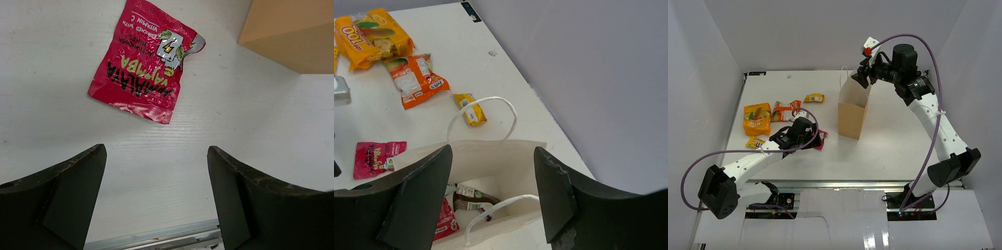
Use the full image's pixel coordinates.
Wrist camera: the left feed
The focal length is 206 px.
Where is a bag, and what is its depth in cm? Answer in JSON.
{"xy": [292, 31], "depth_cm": 16.8}
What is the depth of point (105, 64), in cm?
19.9
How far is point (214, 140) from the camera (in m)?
0.259
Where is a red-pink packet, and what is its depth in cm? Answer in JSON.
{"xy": [143, 62], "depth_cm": 20.2}
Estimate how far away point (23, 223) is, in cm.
6.4
